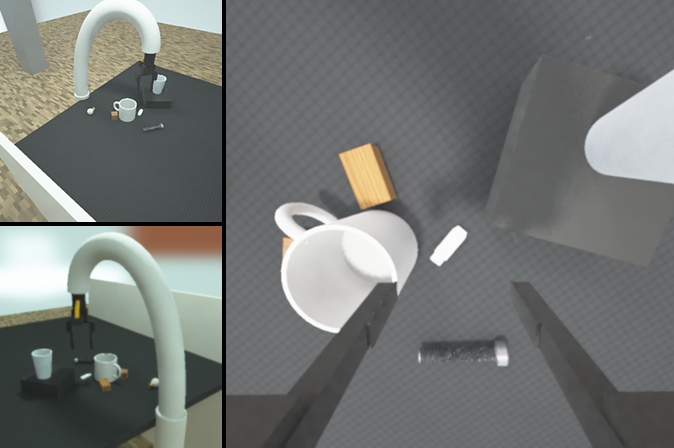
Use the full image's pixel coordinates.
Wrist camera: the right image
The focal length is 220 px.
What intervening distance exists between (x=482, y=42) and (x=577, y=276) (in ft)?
0.84

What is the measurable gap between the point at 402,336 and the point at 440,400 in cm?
10.1

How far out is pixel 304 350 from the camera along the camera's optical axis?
0.903ft

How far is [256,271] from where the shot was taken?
258mm

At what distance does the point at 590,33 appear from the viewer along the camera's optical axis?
200 millimetres

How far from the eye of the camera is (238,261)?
0.26 m

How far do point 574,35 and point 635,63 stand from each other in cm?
6.3

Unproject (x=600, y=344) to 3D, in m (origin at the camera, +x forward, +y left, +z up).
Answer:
(0.258, -0.181, -0.144)

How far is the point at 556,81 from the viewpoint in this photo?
6.33 inches

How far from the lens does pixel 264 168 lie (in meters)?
0.24

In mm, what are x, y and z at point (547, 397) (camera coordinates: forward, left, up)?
(274, -124, -219)

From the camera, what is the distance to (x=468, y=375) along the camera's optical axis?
0.895 ft

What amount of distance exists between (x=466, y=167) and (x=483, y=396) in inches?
11.04

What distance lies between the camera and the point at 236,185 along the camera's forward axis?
0.790ft

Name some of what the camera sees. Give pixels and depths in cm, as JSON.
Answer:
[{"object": "box", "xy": [564, 176], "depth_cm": 17.3}, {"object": "cup", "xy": [669, 122], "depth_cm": 9.1}, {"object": "block", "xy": [368, 176], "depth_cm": 21.2}, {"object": "bolt", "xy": [466, 354], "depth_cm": 24.6}, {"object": "plug", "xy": [448, 244], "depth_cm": 23.3}, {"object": "mug", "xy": [342, 260], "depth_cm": 24.3}]

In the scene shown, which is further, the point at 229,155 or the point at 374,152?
the point at 229,155

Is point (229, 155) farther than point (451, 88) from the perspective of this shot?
Yes
